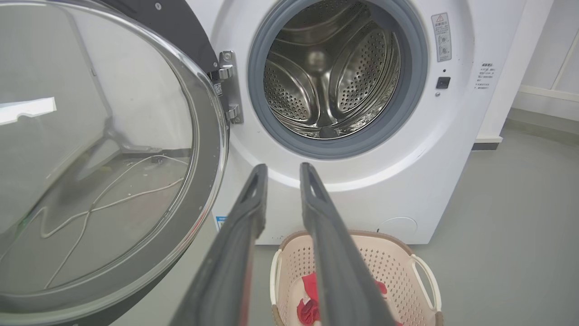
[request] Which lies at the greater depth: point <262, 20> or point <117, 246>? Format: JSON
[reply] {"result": "point <262, 20>"}
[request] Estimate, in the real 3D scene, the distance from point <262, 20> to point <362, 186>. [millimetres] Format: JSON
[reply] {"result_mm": 404}
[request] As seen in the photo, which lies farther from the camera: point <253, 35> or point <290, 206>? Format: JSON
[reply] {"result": "point <290, 206>"}
